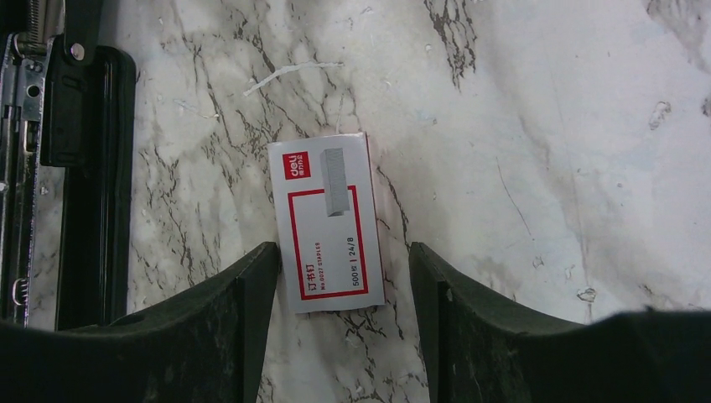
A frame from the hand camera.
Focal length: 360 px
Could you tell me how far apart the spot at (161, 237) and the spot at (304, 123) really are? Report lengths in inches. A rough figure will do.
Best guess: 3 in.

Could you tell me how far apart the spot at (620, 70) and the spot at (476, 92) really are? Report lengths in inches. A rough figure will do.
Best guess: 2 in.

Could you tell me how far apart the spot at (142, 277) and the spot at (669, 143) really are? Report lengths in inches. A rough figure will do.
Best guess: 9 in.

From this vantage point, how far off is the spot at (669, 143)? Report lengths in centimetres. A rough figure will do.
Around 15 cm.

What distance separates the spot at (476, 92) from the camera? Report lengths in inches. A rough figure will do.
About 6 in.

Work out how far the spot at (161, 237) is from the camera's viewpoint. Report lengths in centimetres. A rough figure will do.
It's 16 cm away.

